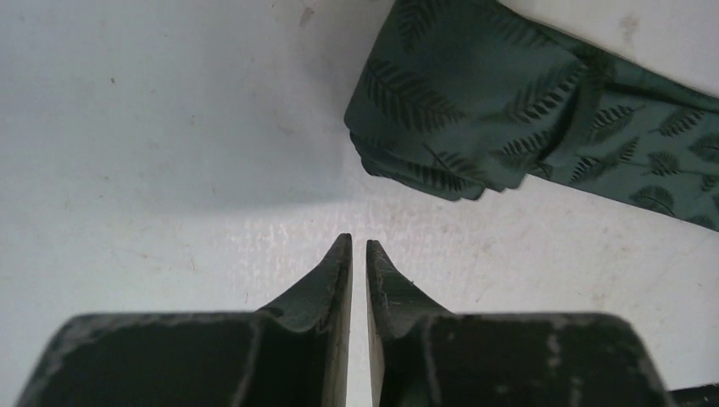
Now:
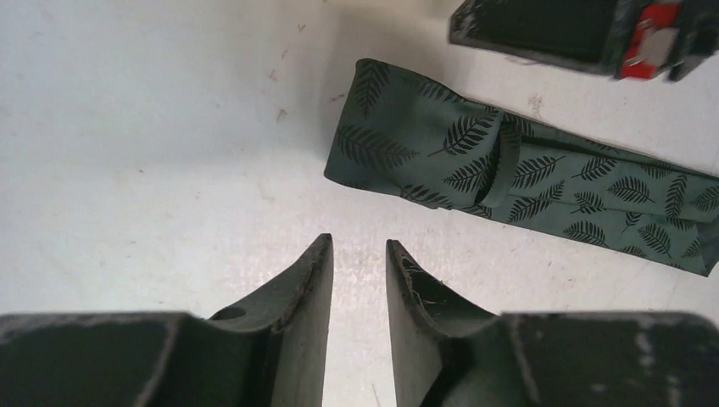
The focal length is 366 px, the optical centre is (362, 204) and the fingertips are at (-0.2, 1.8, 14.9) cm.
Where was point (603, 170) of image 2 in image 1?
[686, 124]
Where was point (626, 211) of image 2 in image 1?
[703, 174]
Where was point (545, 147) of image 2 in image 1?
[624, 95]
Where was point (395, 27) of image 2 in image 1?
out of view
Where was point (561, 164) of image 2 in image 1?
[639, 117]
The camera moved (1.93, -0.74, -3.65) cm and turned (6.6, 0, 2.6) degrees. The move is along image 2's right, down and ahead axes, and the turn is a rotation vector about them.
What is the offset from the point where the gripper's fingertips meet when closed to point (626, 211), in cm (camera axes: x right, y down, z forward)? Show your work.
In image 1: (703, 174)
Lens distortion: small
Without the rotation = (703, 174) rotated by (-6.6, 0, -2.6) degrees = (700, 201)
Disparity in x = 700 − 626 = 74 px
Pixels from centre = 700 − 362 = 338 px
Depth = (focal length × move right − pixels from centre × move ahead) / disparity = (366 × 1.93 − 338 × (-3.65)) / 74 = (706.38 − (-1233.7)) / 74 = 1940.08 / 74 = 26.2 cm
Right of the camera ≈ 19.2 cm
Down from the camera ≈ 0.5 cm
From the fingertips = (right, down, depth) − fingertips = (19.2, 0.5, 26.2) − (-0.2, 1.8, 14.9) = (19.4, -1.3, 11.3) cm
Between the fingers? no
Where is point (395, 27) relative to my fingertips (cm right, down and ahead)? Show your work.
In image 1: out of view, so can't triangulate
Estimated depth ≈ 19.1 cm
Right of the camera = (x − centre x) × depth / focal length = (395 − 362) × 19.1 / 366 = 1.7 cm
Down from the camera = (y − centre y) × depth / focal length = (27 − 204) × 19.1 / 366 = -9.2 cm
From the fingertips = (right, down, depth) − fingertips = (1.7, -9.2, 19.1) − (-0.2, 1.8, 14.9) = (1.9, -11.0, 4.2) cm
Between the fingers? no
